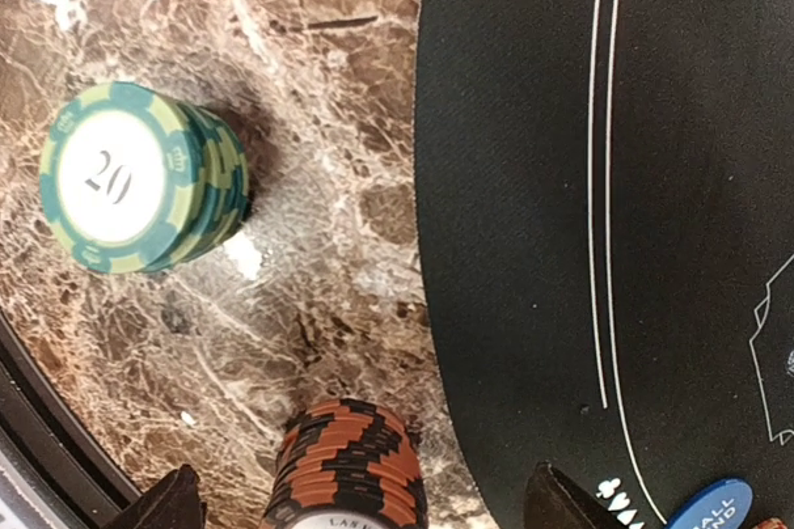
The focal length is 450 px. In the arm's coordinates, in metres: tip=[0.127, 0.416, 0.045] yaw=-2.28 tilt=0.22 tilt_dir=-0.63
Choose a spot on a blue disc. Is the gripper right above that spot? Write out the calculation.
Blue disc: pixel (710, 517)
Where the gripper would land: (364, 498)
Gap right in the image ≈ 0.140 m
Gap up in the image ≈ -0.056 m
Image right, in the arm's axes = (cos(yaw), sin(yaw)) = (cos(-2.28), sin(-2.28)) = (-0.651, -0.759)
Image up, in the arm's axes = (-sin(yaw), cos(yaw)) = (0.759, -0.651)
Move = gap right × image right + gap up × image up = 0.140 × (-0.651, -0.759) + (-0.056) × (0.759, -0.651) = (-0.134, -0.070) m
Goal = tip + move = (0.127, 0.416) + (-0.134, -0.070) = (-0.007, 0.346) m
Length of the move = √((-0.134)² + (-0.070)²) = 0.151 m
Lined up (within 0.02 m)? 0.151 ≥ 0.02, so no
